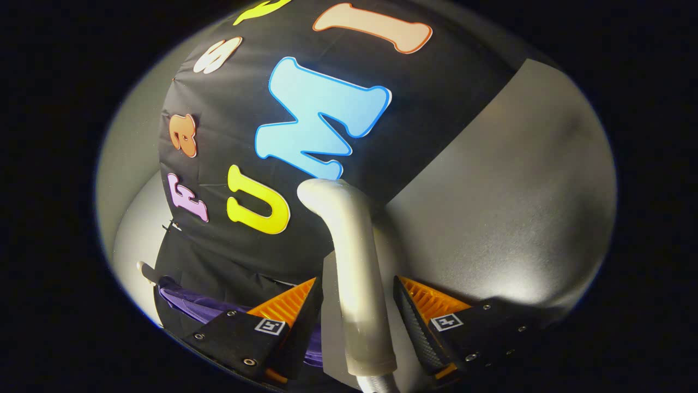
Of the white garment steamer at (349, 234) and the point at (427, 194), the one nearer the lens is the white garment steamer at (349, 234).
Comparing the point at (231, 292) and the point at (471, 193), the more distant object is the point at (231, 292).
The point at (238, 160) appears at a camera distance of 48.8 cm.
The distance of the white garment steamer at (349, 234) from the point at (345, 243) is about 0.9 cm.
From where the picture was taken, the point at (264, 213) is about 62.9 cm away.
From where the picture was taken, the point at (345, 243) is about 14.5 cm away.
